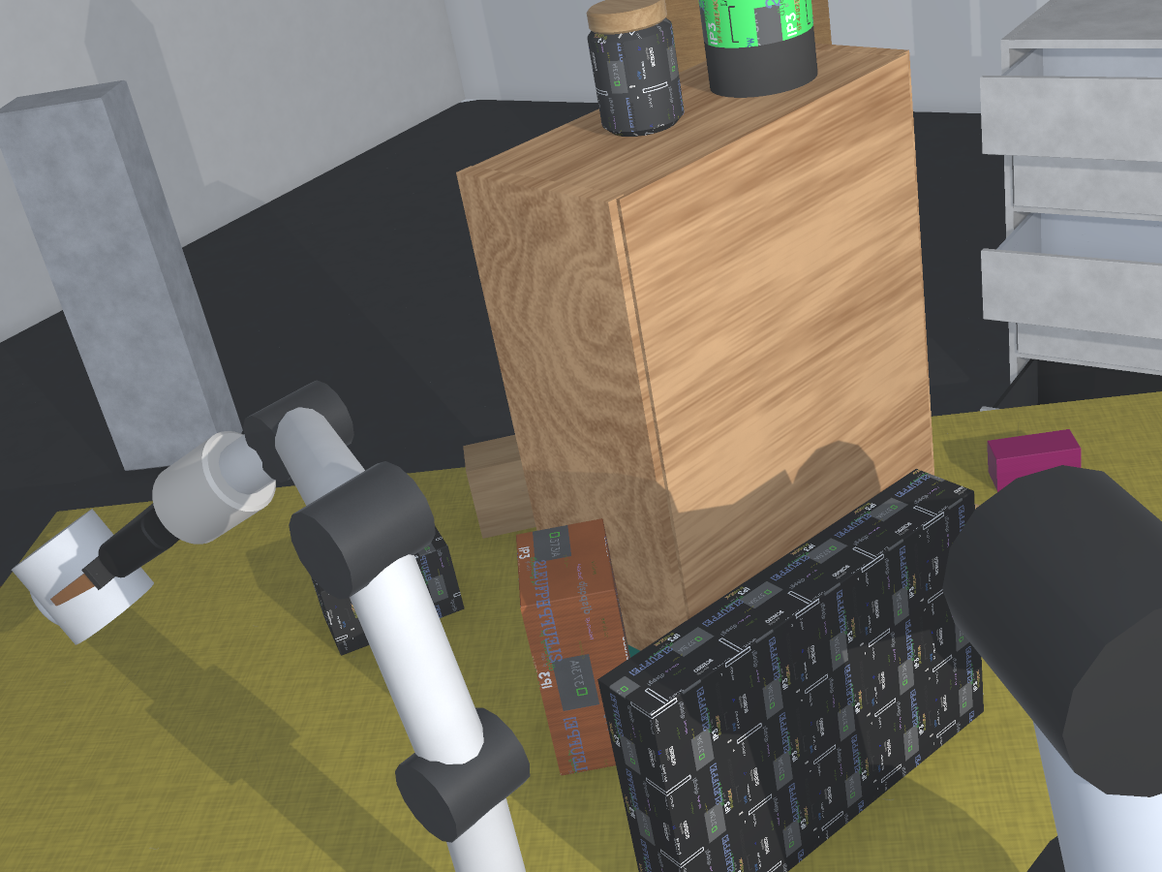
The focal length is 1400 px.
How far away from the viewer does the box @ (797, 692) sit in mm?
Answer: 904
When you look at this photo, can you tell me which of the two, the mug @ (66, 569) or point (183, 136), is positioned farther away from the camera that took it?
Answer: point (183, 136)
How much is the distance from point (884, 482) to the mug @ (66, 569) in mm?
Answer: 713
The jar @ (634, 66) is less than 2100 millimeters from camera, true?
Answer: yes
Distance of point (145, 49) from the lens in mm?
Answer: 4387
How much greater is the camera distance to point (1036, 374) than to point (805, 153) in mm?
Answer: 1675
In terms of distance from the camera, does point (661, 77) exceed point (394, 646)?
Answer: yes
